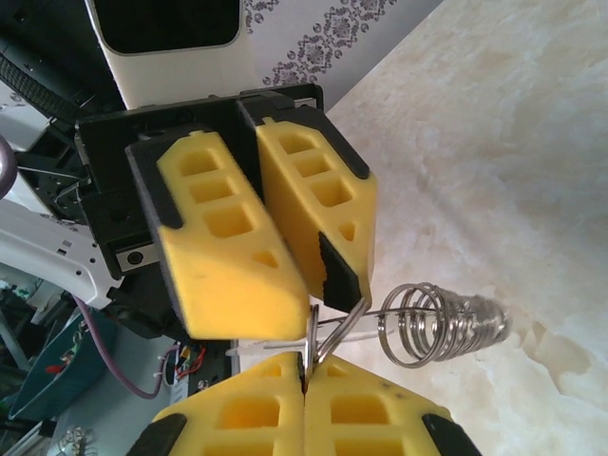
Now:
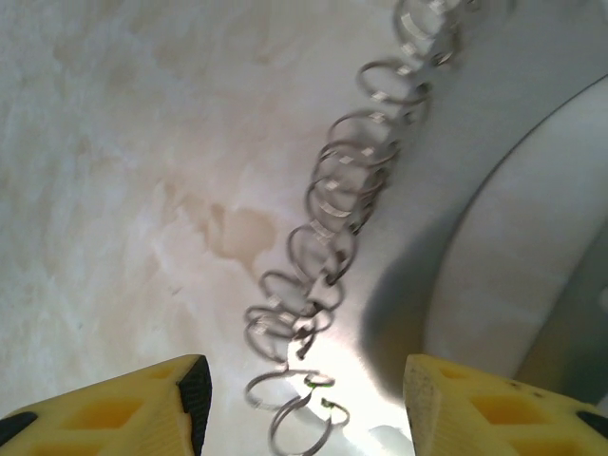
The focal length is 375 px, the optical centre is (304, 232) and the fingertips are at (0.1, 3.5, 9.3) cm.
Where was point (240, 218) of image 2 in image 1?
[558, 341]
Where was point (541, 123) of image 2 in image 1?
out of view
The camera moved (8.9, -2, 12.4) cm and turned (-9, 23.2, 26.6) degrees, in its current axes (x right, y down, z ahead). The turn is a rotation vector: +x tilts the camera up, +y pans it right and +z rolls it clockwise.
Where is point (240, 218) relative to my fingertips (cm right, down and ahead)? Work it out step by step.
In image 1: (558, 341)
Lens distortion: small
Without the rotation = (558, 341) rotated by (9, -23.2, -26.6) degrees = (384, 197)
Disparity in x = 384 − 240 = 144 px
Pixels from centre = 384 − 304 = 80 px
Depth = (focal length × move right − pixels from centre × move ahead) / disparity = (375 × 8.9 − 80 × 12.4) / 144 = (3337.5 − 992) / 144 = 2345.5 / 144 = 16.3 cm
Right of the camera = (x − centre x) × depth / focal length = (240 − 304) × 16.3 / 375 = -2.8 cm
Down from the camera = (y − centre y) × depth / focal length = (218 − 232) × 16.3 / 375 = -0.6 cm
From the fingertips = (right, down, depth) − fingertips = (-2.8, -0.6, 16.3) − (0.1, 3.5, 9.3) = (-2.9, -4.1, 7.0) cm
Would closing now pinch that exact spot? no
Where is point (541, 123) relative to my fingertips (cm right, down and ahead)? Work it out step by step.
In image 1: out of view, so can't triangulate
Depth ≈ 10.4 cm
Right of the camera = (x − centre x) × depth / focal length = (541 − 304) × 10.4 / 375 = 6.6 cm
Down from the camera = (y − centre y) × depth / focal length = (123 − 232) × 10.4 / 375 = -3.0 cm
From the fingertips = (right, down, depth) − fingertips = (6.6, -3.0, 10.4) − (0.1, 3.5, 9.3) = (6.5, -6.5, 1.1) cm
Would closing now pinch that exact spot? no
